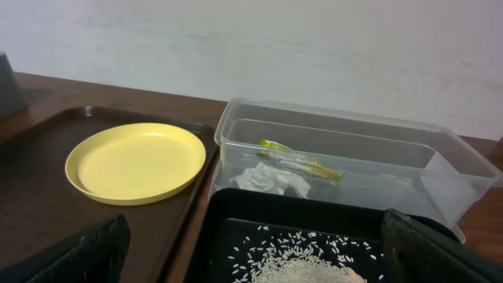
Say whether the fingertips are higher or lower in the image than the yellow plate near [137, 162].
The fingertips are lower in the image.
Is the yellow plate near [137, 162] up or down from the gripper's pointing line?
It's down.
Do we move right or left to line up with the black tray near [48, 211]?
It's left for the black tray near [48, 211].
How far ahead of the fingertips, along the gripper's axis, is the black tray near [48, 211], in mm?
It's 158 mm.
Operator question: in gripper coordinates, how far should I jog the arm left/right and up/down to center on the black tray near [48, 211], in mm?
Move 233 mm to the left and 124 mm down.
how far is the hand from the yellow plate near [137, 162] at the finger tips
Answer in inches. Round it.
That's about 13 in.
